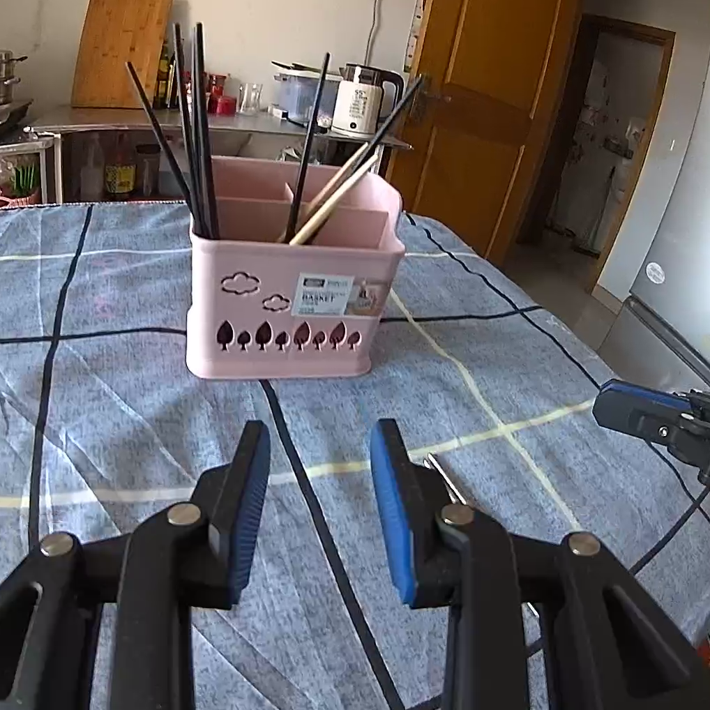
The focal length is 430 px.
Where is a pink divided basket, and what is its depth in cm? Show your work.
Location: (271, 310)
Endpoints: (192, 266), (393, 276)
Size in pixels = sqrt((393 - 192)^2 + (276 - 266)^2) = 201 px
True size ≈ 13.7 cm
Depth = focal length * true size / size in pixels = 430 * 13.7 / 201 = 29.3 cm
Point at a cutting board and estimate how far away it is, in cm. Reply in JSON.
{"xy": [123, 26], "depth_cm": 111.5}
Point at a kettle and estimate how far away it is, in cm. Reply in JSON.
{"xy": [360, 98], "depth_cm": 119.9}
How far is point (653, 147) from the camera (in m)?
1.960
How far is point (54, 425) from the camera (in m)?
0.235
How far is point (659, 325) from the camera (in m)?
0.804
